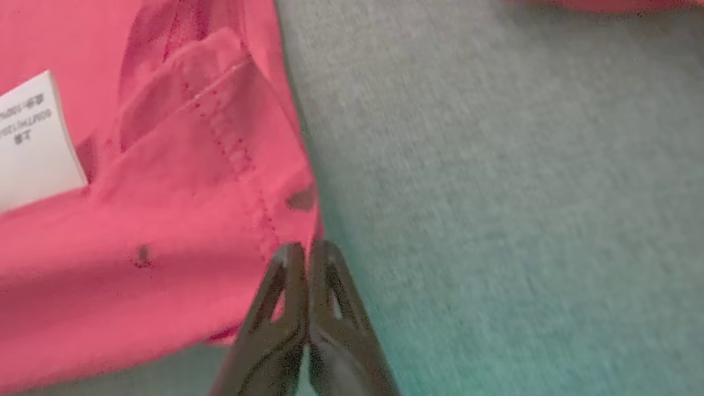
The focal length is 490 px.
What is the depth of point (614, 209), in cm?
12.2
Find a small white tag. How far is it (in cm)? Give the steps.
Position in the image: (31, 159)
Endpoints: (8, 93), (42, 198)
Size in the image = √((42 - 8)² + (198 - 93)²) = 110 px
Real size ≈ 2.9 cm
Distance from the camera = focal length × real size / size in the image = 490 × 2.9 / 110 = 12.9 cm
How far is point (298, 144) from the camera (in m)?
0.127
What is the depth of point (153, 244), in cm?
12.4
